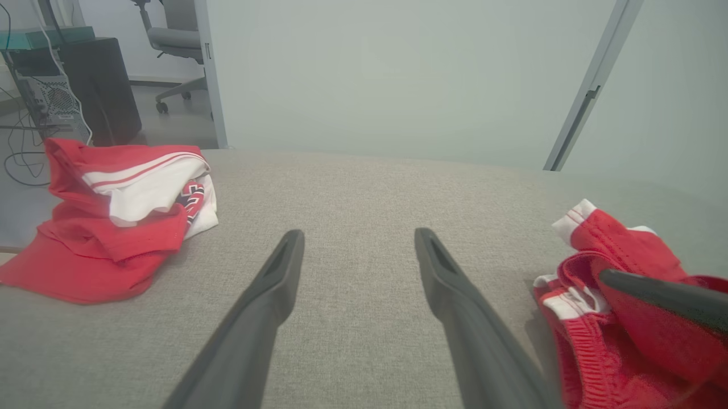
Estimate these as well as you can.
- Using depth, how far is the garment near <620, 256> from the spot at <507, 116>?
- 27.8 in
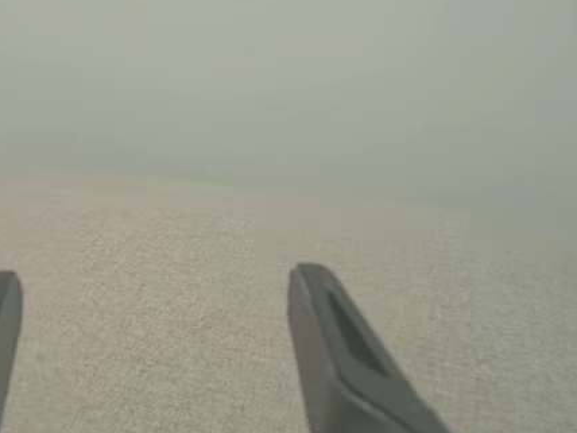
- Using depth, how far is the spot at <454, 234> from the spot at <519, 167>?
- 14.5 in
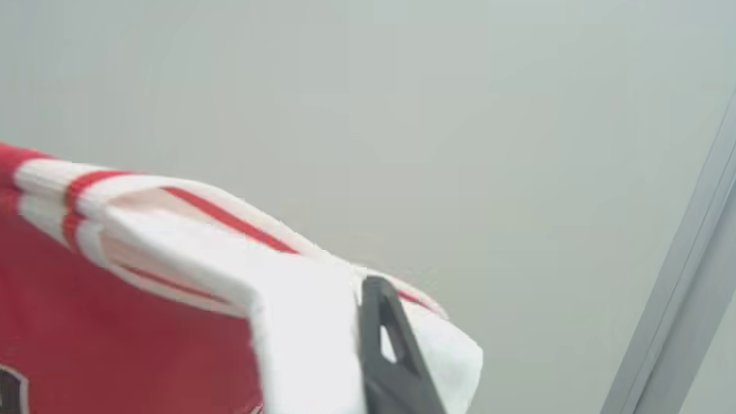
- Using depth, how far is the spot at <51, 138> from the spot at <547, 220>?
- 17.9 in
